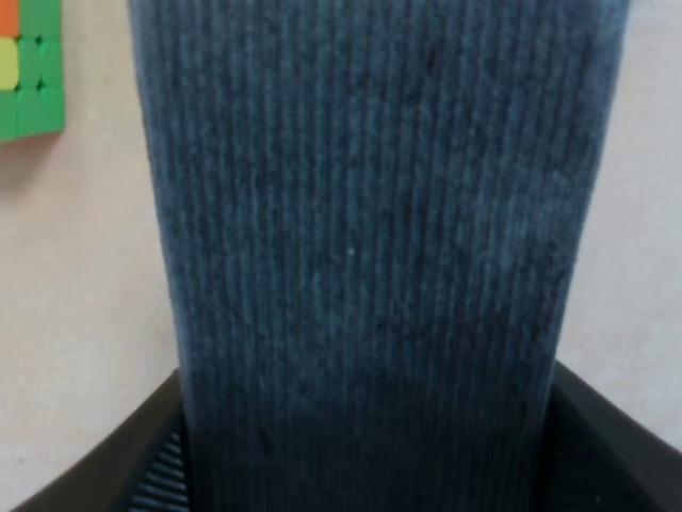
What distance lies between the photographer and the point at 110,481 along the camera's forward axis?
8.1 cm

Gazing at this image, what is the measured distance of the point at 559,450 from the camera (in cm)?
9.9

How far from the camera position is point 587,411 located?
0.311 feet

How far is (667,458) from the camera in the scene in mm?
83

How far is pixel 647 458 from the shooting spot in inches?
3.27

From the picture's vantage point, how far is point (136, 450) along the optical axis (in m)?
0.088

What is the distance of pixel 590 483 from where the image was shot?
0.088 m

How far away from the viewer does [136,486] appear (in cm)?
8.1

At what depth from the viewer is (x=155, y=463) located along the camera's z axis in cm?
8.7
